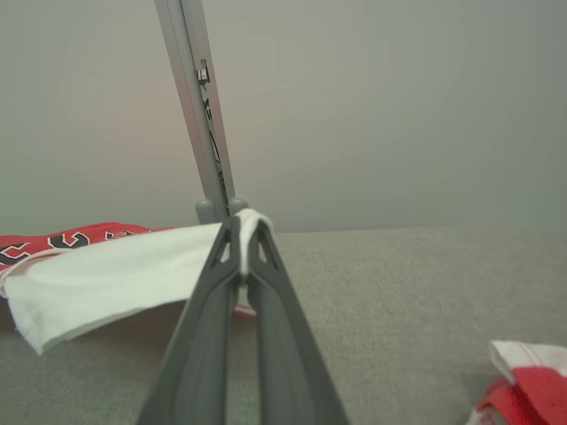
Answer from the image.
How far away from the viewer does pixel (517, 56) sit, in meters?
0.432

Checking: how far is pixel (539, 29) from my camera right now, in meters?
0.412

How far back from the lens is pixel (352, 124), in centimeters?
49.2

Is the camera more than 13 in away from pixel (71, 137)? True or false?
true

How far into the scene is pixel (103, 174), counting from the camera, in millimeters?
547

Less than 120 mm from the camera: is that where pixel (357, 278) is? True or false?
false

